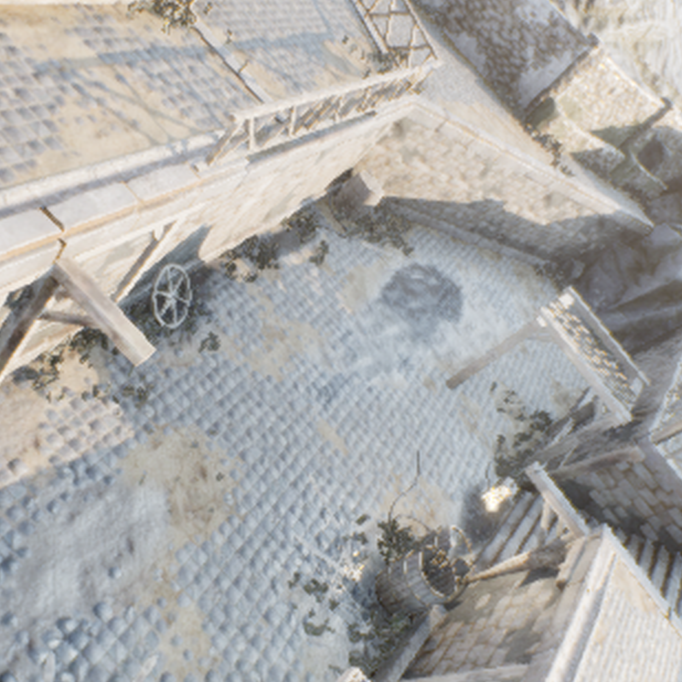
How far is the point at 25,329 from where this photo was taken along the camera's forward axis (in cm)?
855

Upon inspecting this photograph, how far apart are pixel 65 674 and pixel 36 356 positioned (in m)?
4.65

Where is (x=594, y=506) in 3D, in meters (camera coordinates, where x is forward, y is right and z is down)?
(17.18, 5.90, 3.96)

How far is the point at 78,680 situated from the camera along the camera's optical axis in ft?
26.9

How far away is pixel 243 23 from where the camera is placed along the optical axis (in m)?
14.8

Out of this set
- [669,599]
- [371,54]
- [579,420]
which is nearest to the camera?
[669,599]

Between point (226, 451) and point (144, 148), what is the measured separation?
17.1ft

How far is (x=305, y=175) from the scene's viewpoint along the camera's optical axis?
15.9 metres

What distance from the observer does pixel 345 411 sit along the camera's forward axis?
1505 centimetres

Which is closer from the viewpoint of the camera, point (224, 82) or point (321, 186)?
point (224, 82)

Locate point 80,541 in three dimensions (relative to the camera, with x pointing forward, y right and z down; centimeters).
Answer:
(928, -361, 278)

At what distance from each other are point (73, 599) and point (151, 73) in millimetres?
7940

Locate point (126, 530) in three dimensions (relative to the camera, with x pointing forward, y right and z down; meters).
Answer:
(9.87, -3.14, 2.77)

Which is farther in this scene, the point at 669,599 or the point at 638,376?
the point at 638,376

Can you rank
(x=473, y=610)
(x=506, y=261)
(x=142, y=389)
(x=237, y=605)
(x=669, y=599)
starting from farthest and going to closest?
(x=506, y=261) > (x=669, y=599) > (x=473, y=610) > (x=142, y=389) > (x=237, y=605)

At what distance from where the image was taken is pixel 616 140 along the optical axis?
29751 mm

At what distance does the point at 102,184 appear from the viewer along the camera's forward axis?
343 inches

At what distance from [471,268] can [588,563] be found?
1416cm

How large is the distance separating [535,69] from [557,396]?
1138 cm

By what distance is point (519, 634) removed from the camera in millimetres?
10807

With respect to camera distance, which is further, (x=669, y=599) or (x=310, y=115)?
(x=669, y=599)

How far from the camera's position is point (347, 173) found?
2035 centimetres

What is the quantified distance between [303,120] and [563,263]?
19.5 metres
